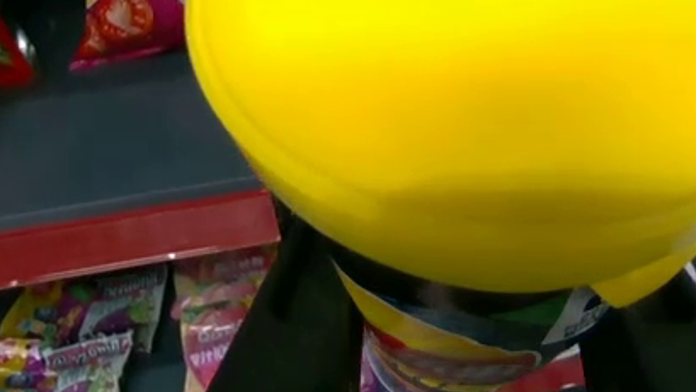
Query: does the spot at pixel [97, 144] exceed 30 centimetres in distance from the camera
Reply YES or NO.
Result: YES.
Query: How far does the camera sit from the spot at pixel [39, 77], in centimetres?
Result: Approximately 51.2 centimetres.
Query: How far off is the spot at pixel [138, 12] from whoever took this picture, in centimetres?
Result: The depth is 47.0 centimetres.
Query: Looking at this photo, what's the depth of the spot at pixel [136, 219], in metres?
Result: It's 0.374 metres away.
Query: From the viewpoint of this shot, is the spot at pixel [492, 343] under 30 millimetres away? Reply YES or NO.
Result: NO.
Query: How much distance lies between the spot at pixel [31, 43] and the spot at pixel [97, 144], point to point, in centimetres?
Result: Straight line: 18.6 centimetres.
